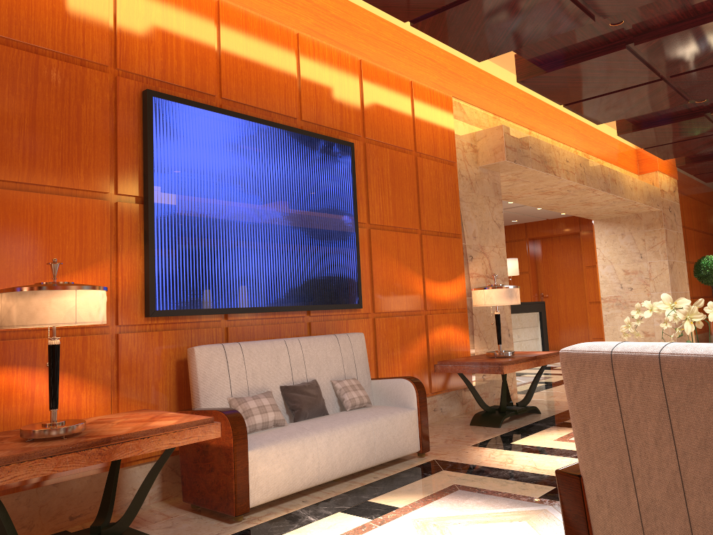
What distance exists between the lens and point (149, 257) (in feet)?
12.5

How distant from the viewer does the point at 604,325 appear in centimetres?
1223

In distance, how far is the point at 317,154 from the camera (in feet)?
16.7

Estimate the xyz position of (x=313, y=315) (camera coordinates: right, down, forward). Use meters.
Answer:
(-0.34, 0.58, 4.91)

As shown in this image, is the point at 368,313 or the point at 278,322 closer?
the point at 278,322

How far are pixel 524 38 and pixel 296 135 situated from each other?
206 centimetres

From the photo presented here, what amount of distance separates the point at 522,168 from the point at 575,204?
11.1 ft

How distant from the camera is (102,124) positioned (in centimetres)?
376

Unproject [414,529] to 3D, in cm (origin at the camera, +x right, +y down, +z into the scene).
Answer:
(29, 143, 309)

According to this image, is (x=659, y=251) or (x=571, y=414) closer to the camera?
(x=571, y=414)

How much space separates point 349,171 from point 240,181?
3.97ft

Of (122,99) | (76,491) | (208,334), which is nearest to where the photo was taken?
(76,491)

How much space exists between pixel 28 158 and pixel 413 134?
3809 mm

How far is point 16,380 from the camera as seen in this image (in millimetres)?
3232

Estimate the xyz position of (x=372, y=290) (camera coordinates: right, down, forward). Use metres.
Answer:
(0.14, 0.43, 5.52)

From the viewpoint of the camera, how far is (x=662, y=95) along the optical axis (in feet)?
22.0

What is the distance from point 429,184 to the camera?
251 inches

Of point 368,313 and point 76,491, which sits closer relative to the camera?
point 76,491

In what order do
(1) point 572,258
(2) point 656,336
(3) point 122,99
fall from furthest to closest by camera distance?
(1) point 572,258
(2) point 656,336
(3) point 122,99

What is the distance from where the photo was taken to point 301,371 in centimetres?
433

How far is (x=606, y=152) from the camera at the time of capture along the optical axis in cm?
1065

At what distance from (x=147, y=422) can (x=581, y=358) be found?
2.17 metres

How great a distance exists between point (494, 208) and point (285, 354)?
4.03m
